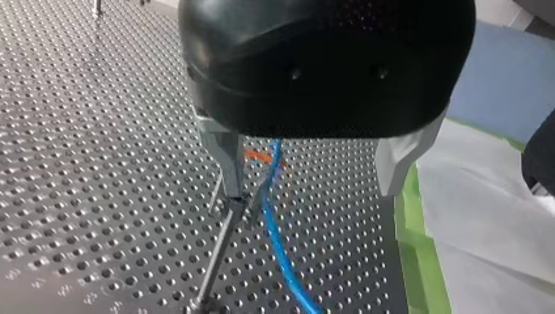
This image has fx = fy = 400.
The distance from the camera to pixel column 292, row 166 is 20.6 inches.
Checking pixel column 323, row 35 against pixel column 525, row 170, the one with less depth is pixel column 323, row 35.
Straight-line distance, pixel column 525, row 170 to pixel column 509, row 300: 18.0 inches.
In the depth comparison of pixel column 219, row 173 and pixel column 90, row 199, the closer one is pixel column 90, row 199.
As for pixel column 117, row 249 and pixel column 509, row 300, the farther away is pixel column 509, row 300.
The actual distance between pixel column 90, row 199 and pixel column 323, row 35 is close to 14.3 inches.
